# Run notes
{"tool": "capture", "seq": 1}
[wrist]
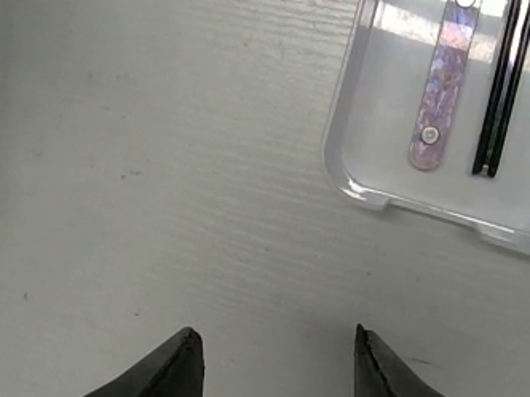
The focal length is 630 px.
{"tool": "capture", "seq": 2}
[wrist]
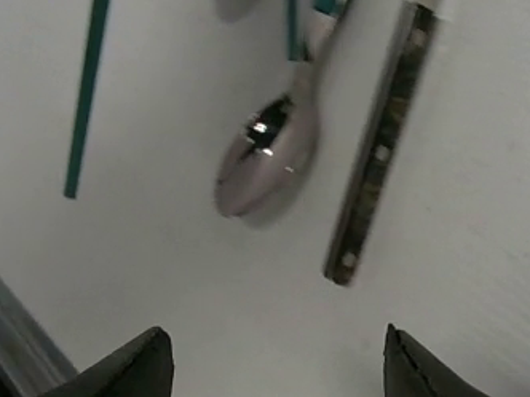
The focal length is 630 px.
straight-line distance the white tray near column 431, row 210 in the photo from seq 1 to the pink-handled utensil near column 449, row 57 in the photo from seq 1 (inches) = 2.1
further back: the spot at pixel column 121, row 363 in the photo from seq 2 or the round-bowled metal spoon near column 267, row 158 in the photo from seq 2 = round-bowled metal spoon near column 267, row 158 in the photo from seq 2
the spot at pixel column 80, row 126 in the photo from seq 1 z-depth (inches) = 10.2
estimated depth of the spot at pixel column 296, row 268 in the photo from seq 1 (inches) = 9.7
